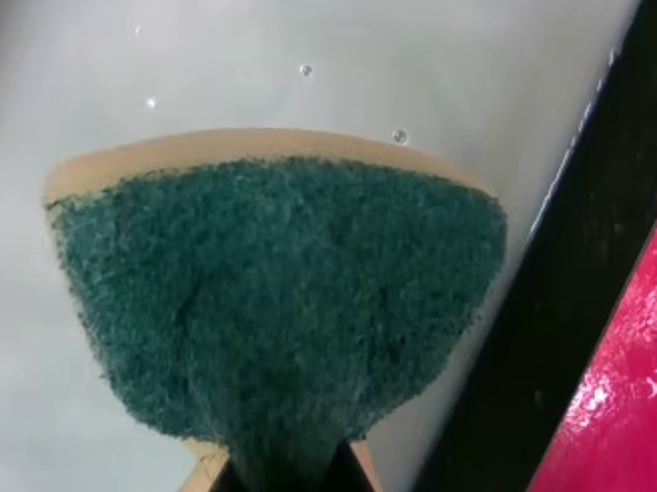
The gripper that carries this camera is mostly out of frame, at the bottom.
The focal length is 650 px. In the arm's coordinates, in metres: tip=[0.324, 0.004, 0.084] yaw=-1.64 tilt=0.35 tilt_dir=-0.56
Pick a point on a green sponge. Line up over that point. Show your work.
Green sponge: pixel (277, 289)
Where the gripper would land: (235, 316)
Offset right in the picture ≈ -0.002 m
Offset up in the picture ≈ 0.029 m
Picture right, in the arm's axes = (cos(yaw), sin(yaw)) = (cos(-1.64), sin(-1.64)) = (-0.069, -0.998)
Picture up, in the arm's axes = (-sin(yaw), cos(yaw)) = (0.998, -0.069)
Move = offset right × picture right + offset up × picture up = -0.002 × (-0.069, -0.998) + 0.029 × (0.998, -0.069) = (0.029, 0.000) m
Target = tip + move = (0.324, 0.004) + (0.029, 0.000) = (0.353, 0.004) m
Distance to move = √(0.029² + 0.000²) = 0.029 m
Already lined up (within 0.02 m)? 0.029 ≥ 0.02, so no
